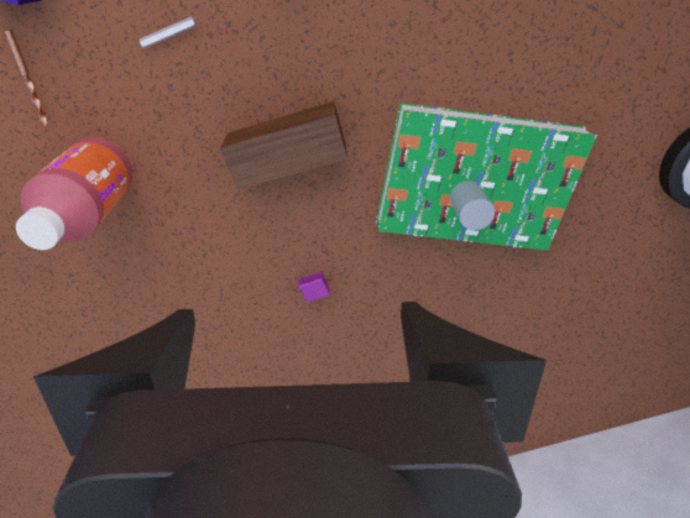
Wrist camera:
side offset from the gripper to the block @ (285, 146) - 2.0 cm left
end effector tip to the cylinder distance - 31.1 cm
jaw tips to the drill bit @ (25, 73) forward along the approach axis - 32.8 cm
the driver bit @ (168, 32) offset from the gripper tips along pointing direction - 32.5 cm
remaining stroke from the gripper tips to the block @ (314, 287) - 31.4 cm
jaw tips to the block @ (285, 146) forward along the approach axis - 28.6 cm
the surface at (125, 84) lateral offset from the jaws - 16.3 cm left
